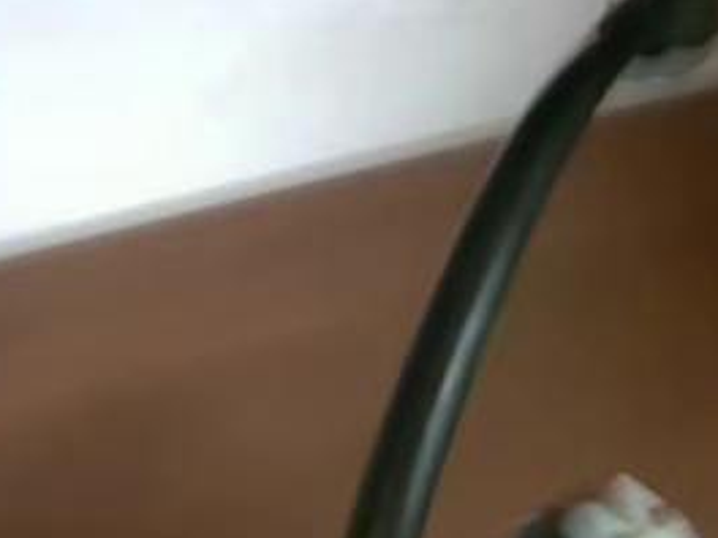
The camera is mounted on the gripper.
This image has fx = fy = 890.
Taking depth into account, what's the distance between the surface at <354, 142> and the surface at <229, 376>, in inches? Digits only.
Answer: 9.7
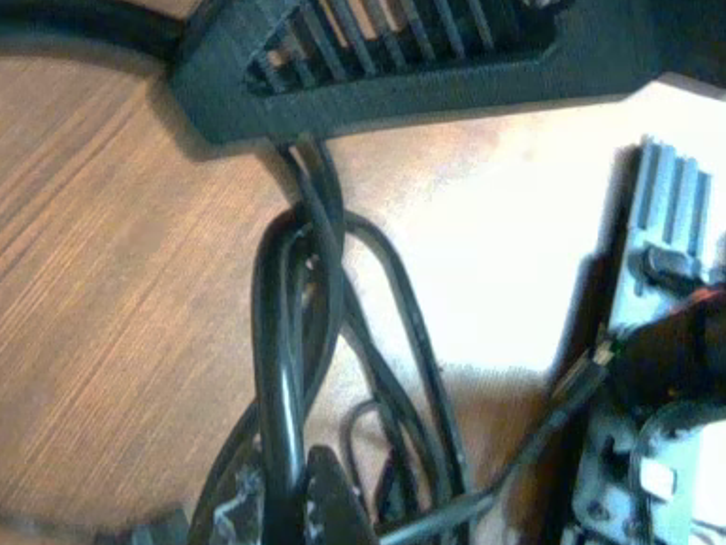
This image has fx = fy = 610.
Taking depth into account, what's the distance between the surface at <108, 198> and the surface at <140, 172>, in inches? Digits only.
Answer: 1.0
